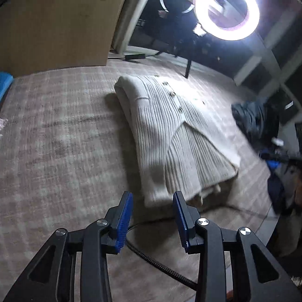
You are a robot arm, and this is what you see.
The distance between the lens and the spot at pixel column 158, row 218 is 183 millimeters.
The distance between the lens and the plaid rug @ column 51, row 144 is 172 millimeters.
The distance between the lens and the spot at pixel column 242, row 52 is 637 millimeters.
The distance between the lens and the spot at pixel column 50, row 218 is 128 millimeters.
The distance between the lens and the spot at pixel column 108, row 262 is 129 millimeters.
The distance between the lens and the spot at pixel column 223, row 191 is 251 millimeters.
